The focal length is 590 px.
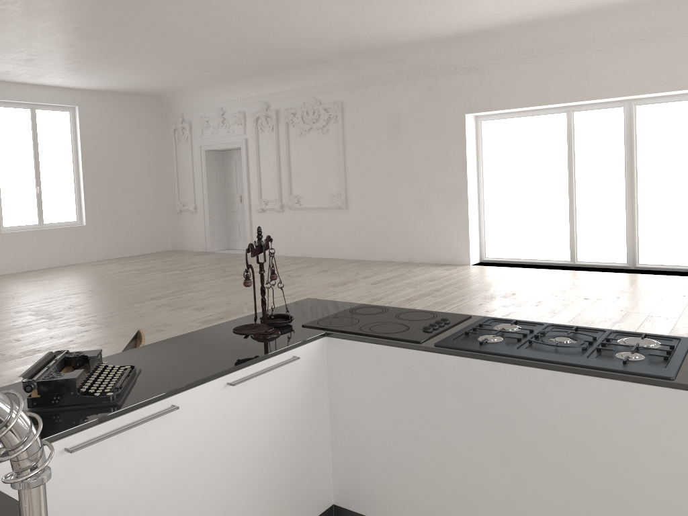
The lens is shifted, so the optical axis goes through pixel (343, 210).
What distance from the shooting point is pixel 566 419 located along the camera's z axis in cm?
203

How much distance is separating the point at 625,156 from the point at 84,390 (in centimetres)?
897

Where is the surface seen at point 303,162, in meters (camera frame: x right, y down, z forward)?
(-0.84, -0.98, 12.29)

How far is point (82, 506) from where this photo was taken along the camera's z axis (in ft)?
5.61

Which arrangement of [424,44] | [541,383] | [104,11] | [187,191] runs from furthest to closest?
1. [187,191]
2. [424,44]
3. [104,11]
4. [541,383]

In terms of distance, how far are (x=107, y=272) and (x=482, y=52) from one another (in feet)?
26.2

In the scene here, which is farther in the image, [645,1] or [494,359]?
[645,1]

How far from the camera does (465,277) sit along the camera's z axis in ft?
29.8

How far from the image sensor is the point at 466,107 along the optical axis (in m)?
10.1

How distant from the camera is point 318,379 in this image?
2.59 meters

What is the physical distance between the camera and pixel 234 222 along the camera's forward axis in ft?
47.4

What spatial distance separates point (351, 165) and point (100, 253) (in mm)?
6257

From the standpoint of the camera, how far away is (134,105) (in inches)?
559

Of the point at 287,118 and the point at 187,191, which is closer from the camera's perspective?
the point at 287,118

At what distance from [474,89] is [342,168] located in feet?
9.95

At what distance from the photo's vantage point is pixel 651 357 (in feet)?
6.82

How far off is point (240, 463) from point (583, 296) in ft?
20.0

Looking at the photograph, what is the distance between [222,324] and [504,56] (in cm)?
809

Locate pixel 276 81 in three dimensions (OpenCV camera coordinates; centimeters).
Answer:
(-141, -269, 1241)

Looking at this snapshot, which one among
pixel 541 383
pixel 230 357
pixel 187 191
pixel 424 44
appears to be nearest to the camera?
pixel 541 383

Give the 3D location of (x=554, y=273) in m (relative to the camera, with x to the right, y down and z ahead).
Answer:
(3.22, 0.96, 9.09)

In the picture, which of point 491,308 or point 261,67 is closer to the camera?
point 491,308

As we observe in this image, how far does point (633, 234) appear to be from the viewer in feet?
29.9
